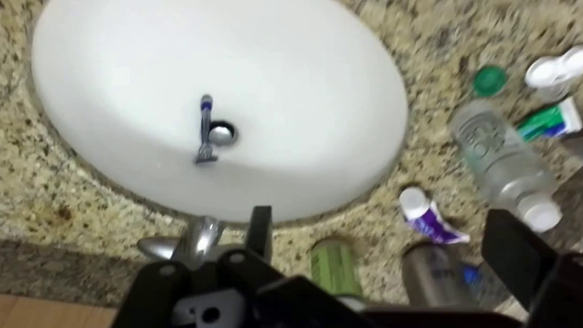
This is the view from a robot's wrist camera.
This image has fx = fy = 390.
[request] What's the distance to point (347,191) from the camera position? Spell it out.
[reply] Five hundred eight millimetres.
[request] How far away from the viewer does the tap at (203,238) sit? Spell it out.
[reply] Four hundred fifty-one millimetres.
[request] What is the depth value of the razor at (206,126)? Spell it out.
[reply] Four hundred thirty-eight millimetres.
